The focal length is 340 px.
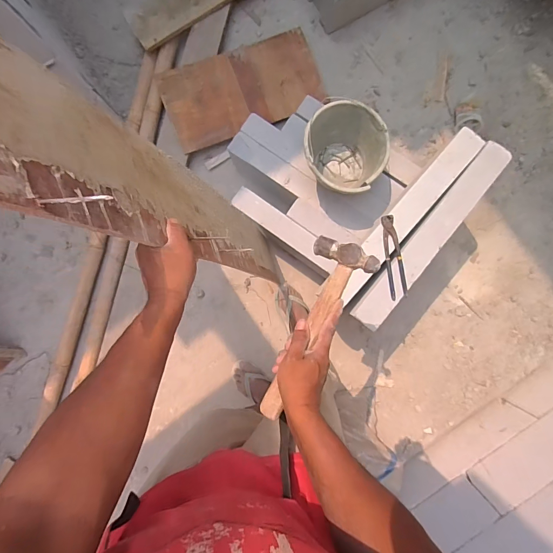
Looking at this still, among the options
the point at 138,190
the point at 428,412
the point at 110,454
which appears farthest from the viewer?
the point at 428,412

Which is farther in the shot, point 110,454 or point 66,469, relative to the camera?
point 110,454

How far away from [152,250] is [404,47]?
139.8 cm

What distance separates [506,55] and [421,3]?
1.259 feet

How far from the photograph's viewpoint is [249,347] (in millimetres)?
1322

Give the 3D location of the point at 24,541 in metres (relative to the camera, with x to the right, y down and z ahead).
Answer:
(-0.179, 0.188, 0.245)

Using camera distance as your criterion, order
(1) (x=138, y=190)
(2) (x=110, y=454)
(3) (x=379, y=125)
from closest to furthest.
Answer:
(2) (x=110, y=454) < (1) (x=138, y=190) < (3) (x=379, y=125)

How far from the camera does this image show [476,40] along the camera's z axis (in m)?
1.334

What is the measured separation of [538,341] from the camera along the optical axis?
1.260 metres

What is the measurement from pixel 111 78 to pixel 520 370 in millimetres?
1924

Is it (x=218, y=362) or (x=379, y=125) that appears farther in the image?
(x=218, y=362)

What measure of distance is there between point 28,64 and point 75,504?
0.412m

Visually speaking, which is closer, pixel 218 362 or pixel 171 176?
pixel 171 176

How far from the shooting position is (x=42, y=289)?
131.6 cm

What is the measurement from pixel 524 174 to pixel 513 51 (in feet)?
1.579

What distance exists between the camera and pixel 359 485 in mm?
409

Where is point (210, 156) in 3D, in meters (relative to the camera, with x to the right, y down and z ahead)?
(-0.256, -0.465, 1.331)

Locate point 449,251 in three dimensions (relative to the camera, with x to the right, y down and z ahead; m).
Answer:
(0.641, -0.091, 1.277)

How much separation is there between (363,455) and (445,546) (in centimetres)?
28.6

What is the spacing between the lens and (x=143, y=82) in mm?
1325

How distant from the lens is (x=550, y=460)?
35.34 inches

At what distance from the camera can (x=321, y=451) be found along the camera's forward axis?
43.5cm

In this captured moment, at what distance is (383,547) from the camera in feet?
1.209
